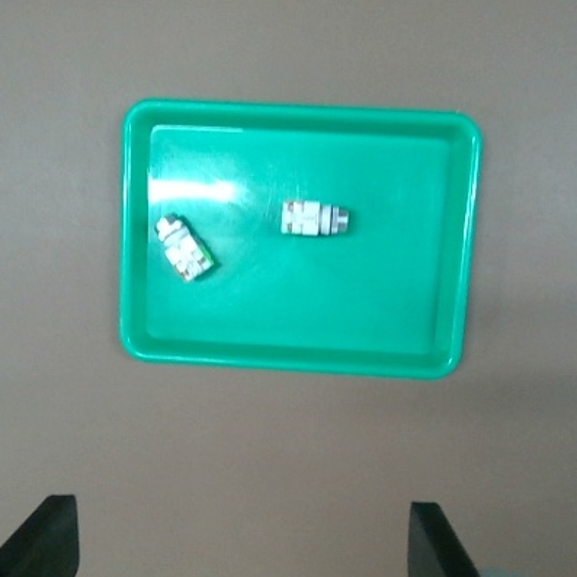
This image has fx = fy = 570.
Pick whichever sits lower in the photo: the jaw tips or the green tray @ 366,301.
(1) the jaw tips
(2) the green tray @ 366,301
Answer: 1
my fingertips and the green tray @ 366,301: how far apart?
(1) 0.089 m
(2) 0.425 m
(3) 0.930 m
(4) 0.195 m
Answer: 2
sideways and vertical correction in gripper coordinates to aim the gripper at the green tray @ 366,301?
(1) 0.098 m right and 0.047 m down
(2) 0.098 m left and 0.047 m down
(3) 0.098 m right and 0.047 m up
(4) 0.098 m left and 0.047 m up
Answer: 3
